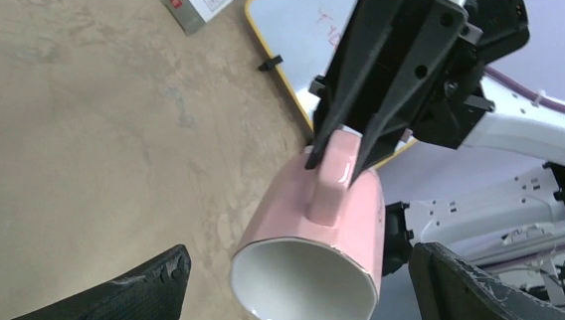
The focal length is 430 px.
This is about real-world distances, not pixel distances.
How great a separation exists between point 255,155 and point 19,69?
301mm

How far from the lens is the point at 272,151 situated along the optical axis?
656 millimetres

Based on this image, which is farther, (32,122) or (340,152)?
(32,122)

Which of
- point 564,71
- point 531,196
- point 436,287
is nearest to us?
point 436,287

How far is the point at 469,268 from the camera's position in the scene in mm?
110

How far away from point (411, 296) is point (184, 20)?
670 mm

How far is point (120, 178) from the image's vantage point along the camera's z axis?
16.72 inches

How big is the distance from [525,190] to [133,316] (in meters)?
0.51

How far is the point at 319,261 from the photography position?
0.23m

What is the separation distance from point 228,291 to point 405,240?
24.0cm

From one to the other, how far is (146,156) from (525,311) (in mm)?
425

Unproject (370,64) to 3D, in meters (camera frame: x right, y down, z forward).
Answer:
(0.051, -0.055, 0.246)

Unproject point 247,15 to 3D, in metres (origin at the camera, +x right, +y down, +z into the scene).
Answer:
(-0.054, -0.230, 0.704)

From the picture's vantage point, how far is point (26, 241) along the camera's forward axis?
0.34 metres

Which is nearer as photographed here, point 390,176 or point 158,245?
point 158,245

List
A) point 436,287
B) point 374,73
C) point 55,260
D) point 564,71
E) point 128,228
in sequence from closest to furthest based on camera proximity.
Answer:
point 436,287
point 374,73
point 55,260
point 128,228
point 564,71

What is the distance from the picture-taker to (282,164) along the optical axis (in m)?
0.66

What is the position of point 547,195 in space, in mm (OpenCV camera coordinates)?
(312, 41, 468)

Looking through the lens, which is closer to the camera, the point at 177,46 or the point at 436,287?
the point at 436,287

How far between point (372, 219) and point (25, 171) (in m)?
0.28

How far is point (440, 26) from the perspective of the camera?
24.1cm

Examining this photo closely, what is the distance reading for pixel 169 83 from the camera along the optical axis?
0.53 meters

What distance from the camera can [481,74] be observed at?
34.5cm
